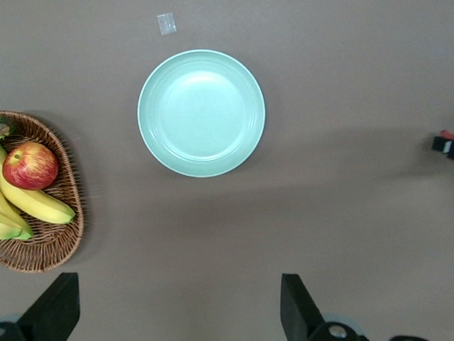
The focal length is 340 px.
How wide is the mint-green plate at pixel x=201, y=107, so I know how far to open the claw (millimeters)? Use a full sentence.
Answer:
The breadth of the mint-green plate at pixel x=201, y=107 is about 196 mm.
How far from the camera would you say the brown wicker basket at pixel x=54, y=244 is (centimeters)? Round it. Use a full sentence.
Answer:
Seen from the camera, the brown wicker basket at pixel x=54, y=244 lies at a depth of 59 cm.
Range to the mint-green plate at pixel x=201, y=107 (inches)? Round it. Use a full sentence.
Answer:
The mint-green plate at pixel x=201, y=107 lies at roughly 21 in from the camera.
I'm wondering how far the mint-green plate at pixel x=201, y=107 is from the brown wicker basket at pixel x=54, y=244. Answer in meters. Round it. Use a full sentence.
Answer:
The distance separating the brown wicker basket at pixel x=54, y=244 and the mint-green plate at pixel x=201, y=107 is roughly 0.35 m.
